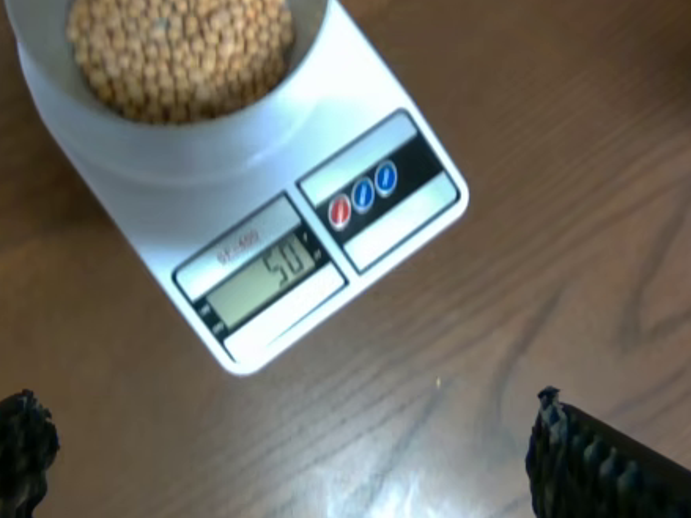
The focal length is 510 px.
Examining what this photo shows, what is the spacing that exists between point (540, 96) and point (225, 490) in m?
0.27

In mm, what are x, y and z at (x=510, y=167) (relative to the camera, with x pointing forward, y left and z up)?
(288, -89, 50)

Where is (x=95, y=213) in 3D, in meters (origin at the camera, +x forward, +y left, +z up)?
(0.245, 0.126, 0.023)

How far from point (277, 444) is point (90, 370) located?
0.10m

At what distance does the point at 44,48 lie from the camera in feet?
0.59

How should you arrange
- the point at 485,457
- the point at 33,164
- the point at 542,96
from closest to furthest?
the point at 33,164 → the point at 485,457 → the point at 542,96

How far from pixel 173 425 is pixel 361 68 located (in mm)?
199

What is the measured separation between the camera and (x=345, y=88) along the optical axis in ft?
0.82

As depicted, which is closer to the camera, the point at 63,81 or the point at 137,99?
the point at 63,81

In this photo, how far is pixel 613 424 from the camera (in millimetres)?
288

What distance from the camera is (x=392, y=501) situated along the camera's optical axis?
0.26 metres

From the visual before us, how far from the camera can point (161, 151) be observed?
20.2 centimetres

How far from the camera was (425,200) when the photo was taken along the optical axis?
259 millimetres

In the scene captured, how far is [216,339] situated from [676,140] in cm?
27.9

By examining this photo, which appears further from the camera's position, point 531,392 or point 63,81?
point 531,392

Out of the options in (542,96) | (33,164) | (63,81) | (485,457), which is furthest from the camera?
(542,96)

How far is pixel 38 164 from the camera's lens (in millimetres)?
241

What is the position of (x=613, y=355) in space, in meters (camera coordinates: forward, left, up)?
(0.291, -0.143, -0.052)

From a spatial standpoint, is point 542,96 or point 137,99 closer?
point 137,99

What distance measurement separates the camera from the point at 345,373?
262mm

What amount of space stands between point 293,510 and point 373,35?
9.90 inches

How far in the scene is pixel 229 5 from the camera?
0.706 feet

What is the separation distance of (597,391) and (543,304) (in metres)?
0.05
